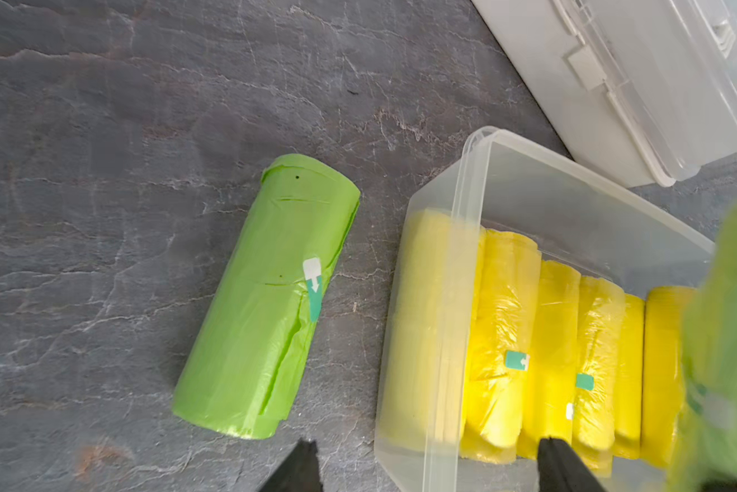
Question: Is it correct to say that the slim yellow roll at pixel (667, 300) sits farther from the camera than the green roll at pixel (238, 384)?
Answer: Yes.

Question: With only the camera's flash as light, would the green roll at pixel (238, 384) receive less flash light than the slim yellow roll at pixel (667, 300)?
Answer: No.

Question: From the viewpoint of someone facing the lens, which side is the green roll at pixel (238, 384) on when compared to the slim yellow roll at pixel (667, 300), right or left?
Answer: Right.

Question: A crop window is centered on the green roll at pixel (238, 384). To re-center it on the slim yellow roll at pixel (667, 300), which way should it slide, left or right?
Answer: Right.

